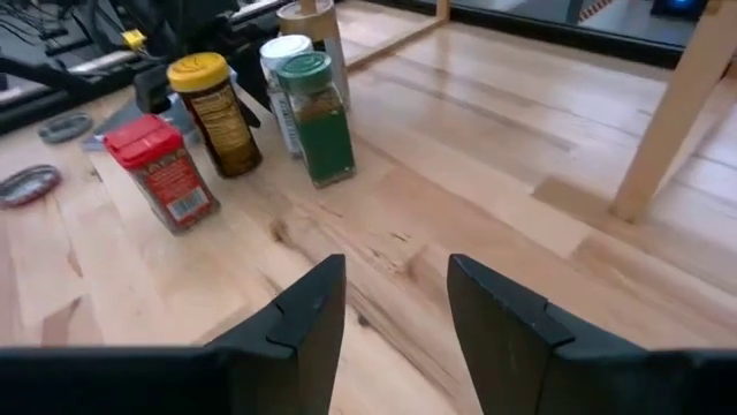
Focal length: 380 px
Question: How long is the green-lid jar located at (305, 75)?
A: 7.6 centimetres
B: 5.3 centimetres
C: 10.9 centimetres
Answer: C

Question: For the green-lid jar located at (305, 75), is its width over 8 centimetres?
A: Yes
B: No
Answer: B

